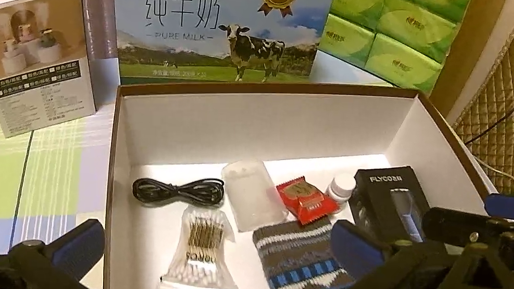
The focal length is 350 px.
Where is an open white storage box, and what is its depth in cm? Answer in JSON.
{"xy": [228, 118], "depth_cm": 35.3}
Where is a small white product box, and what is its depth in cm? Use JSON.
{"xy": [30, 48], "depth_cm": 32.9}
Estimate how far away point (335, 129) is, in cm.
38.8
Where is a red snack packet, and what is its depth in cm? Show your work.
Location: (304, 199)
Edge pixels: (287, 208), (321, 191)
Size in the image = √((321 − 287)² + (208 − 191)²) = 38 px
True size ≈ 4.0 cm
Distance = focal length × true size ÷ size in the image = 350 × 4.0 ÷ 38 = 36.8 cm
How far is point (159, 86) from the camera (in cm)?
31.3
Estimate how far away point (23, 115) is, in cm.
38.3
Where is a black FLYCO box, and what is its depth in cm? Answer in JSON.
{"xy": [390, 201], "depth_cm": 33.4}
